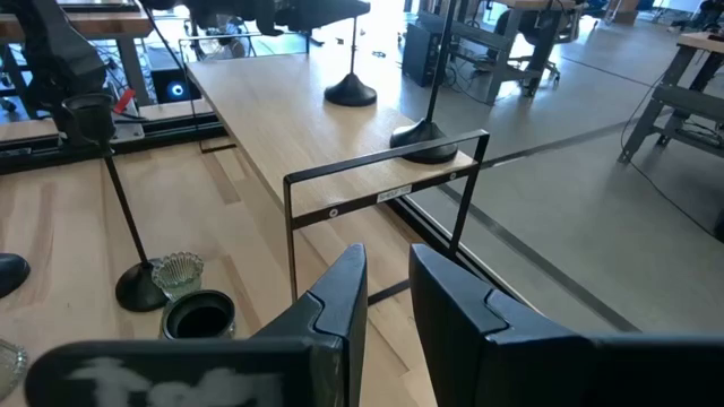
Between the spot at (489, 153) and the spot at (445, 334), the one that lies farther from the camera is the spot at (489, 153).
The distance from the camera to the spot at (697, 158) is 2.66 meters.
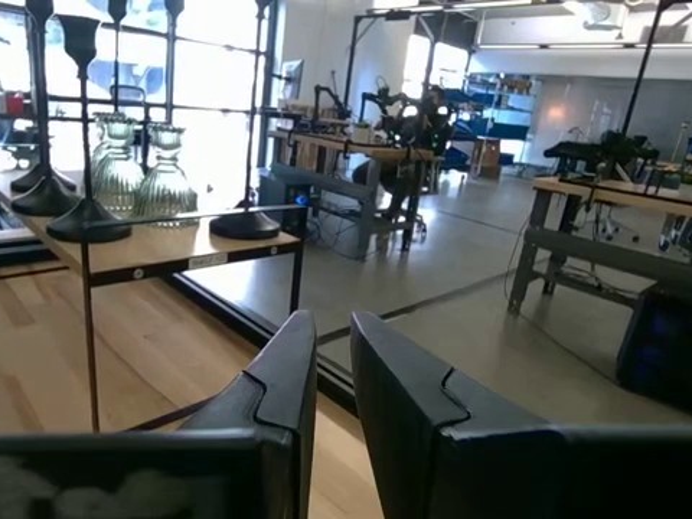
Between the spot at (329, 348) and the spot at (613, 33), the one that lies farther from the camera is the spot at (613, 33).
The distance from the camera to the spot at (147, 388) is 0.42 meters.
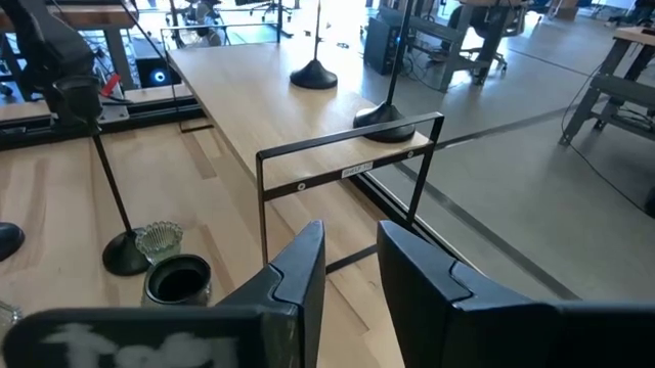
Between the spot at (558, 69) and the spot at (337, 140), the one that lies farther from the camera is the spot at (558, 69).
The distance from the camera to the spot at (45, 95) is 0.52 meters.
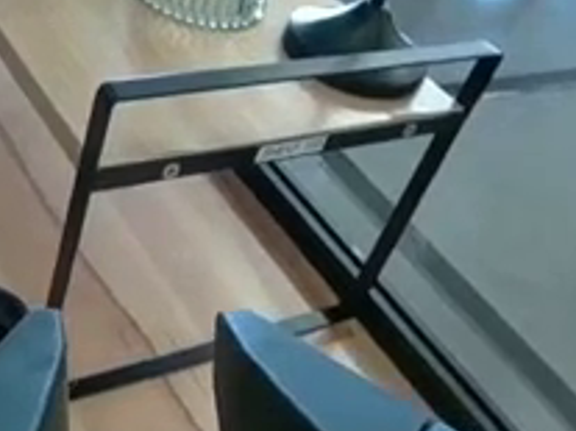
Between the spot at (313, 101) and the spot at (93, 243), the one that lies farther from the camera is the spot at (93, 243).
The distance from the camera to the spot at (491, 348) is 1.92 meters.
